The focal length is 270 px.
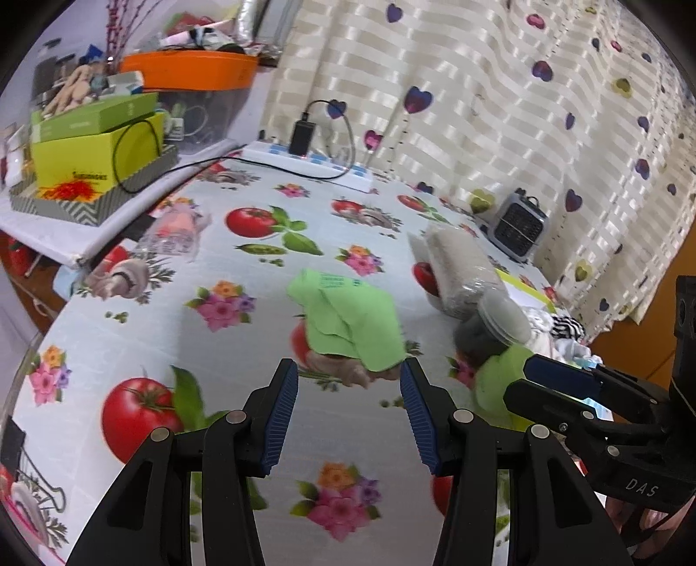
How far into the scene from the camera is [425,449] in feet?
0.248

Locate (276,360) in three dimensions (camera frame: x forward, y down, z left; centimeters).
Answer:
(19.5, 4.9, 5.4)

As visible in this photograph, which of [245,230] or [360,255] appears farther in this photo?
[360,255]

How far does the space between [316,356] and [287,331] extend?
0.105 ft

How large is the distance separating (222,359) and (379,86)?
56.5 centimetres

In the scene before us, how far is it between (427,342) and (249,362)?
17.0 cm

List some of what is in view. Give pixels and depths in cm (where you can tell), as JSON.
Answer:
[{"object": "crumpled light-green cloth", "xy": [350, 324], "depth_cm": 23.6}, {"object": "printed tablecloth", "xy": [243, 283], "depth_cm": 23.7}, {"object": "clear plastic jar", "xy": [494, 328]}, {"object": "lime-edged box", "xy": [524, 289], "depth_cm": 37.3}]

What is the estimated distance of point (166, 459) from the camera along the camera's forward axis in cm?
5.3

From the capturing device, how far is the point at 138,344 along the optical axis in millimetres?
159

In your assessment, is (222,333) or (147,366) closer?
(147,366)

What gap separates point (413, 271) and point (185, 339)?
0.275m

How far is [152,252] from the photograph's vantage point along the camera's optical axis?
0.725ft

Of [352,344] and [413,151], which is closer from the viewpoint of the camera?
[352,344]

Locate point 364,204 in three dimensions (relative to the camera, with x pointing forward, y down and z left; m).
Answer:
(0.439, -0.156, -0.029)

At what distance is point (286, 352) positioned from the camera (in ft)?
0.667

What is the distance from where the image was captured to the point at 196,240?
25.3 centimetres

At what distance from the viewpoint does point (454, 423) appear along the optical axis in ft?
0.239

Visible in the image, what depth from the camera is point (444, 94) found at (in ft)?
1.353
